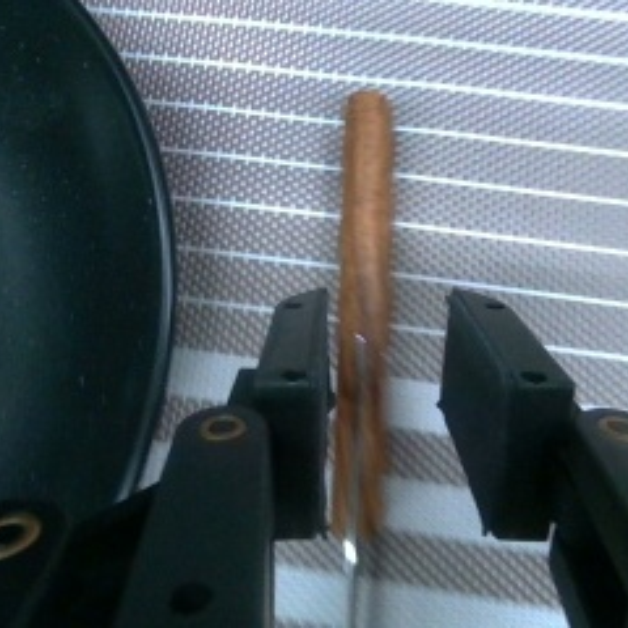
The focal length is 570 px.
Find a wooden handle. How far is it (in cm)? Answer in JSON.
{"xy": [367, 129], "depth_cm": 13.8}
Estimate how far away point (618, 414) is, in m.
0.074
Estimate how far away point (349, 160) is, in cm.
13.8
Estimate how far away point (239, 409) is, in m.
0.074
